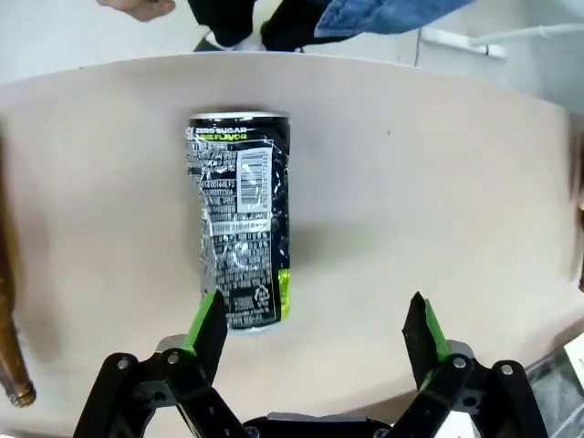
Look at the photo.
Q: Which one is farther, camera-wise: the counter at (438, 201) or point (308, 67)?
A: the counter at (438, 201)
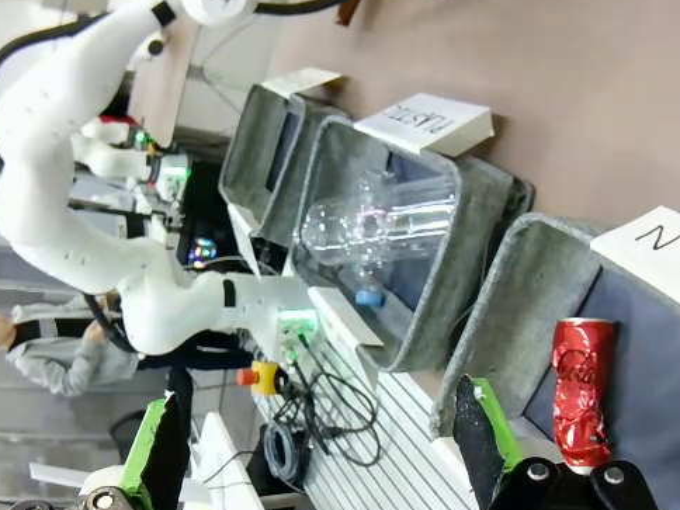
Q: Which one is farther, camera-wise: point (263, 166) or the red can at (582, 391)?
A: point (263, 166)
